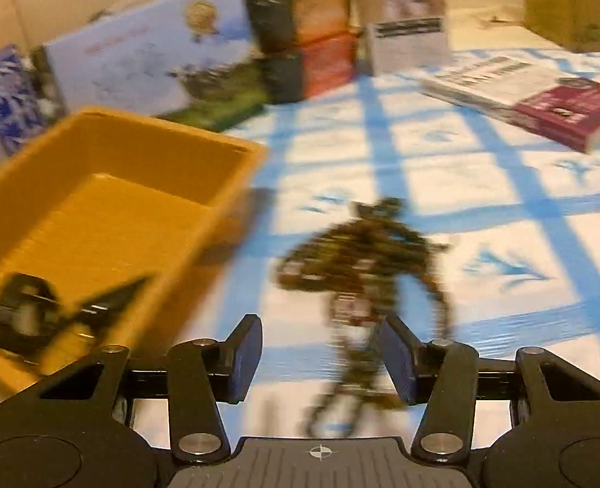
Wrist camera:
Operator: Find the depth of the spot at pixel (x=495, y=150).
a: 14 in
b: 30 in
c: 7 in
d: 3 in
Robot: a
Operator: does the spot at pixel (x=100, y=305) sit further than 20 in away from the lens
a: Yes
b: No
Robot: b
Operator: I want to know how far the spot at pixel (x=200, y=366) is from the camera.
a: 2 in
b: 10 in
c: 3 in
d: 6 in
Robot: c
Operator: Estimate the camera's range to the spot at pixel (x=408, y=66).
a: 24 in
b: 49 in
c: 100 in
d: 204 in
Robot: a
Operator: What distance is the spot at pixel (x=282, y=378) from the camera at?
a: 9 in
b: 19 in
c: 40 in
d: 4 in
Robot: a
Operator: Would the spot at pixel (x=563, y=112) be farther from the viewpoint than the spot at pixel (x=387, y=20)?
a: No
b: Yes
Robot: a
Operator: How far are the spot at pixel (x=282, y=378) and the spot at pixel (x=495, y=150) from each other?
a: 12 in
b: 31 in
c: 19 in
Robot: a
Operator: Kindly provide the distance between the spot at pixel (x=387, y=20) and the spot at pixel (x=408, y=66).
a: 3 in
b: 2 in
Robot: a
